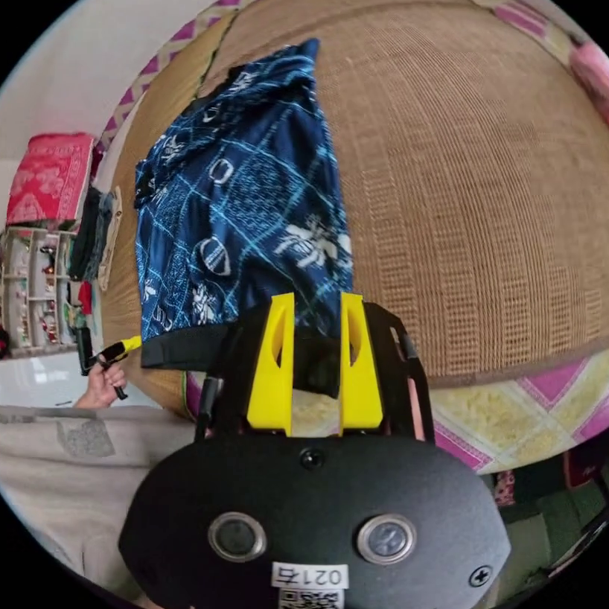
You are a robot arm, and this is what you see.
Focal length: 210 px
Say how much deeper the spot at (184, 257) sits than the spot at (306, 187).
roughly 115 mm

The spot at (314, 193) and the spot at (428, 346): which is further from the camera?
the spot at (314, 193)

Determine the distance from the spot at (314, 193) to the spot at (489, 341).
roughly 247 mm

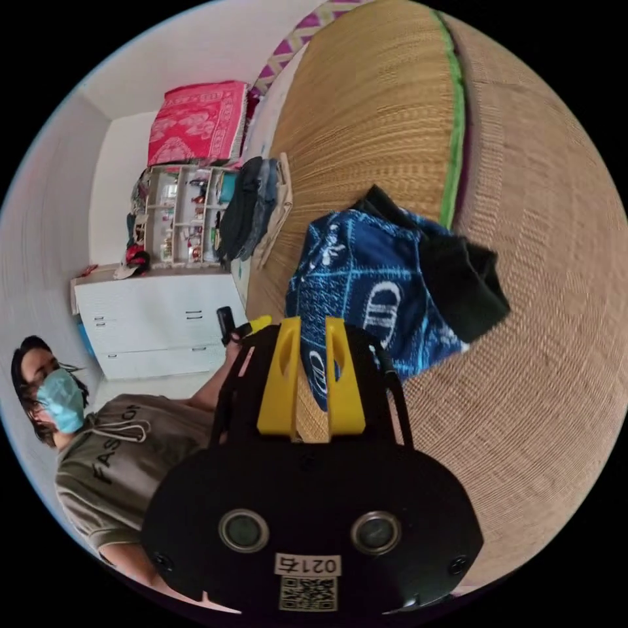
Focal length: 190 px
Say how much deeper the spot at (190, 192) sits than the spot at (449, 229).
roughly 1299 mm

The spot at (428, 215) and the spot at (163, 250): which is further from the camera?
the spot at (163, 250)

Determine the distance from the spot at (163, 250) to the spot at (338, 208).
roughly 2287 mm

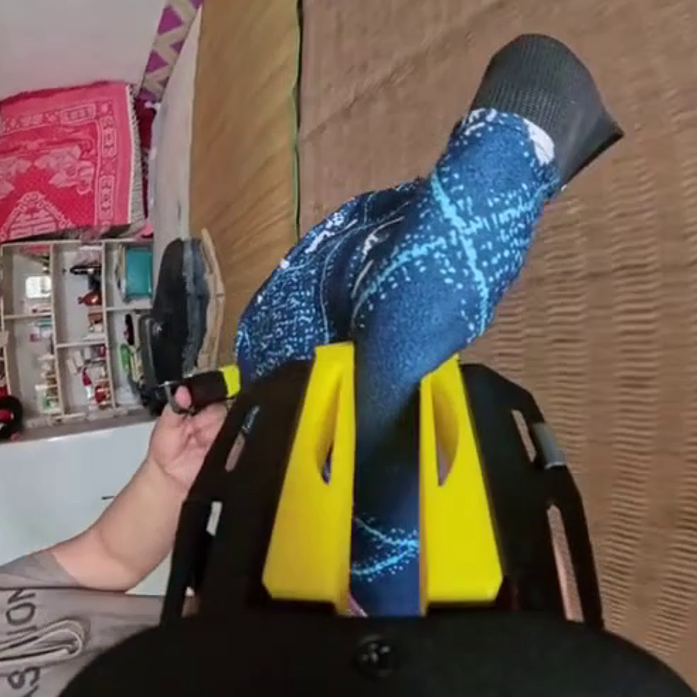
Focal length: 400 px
Say how much deeper the spot at (536, 269) sits than the spot at (578, 187).
roughly 44 mm

The spot at (46, 182) and the spot at (564, 434): which is further from the camera?
the spot at (46, 182)

Determine the distance from the spot at (578, 187) to the spot at (536, 269).
roughly 77 mm

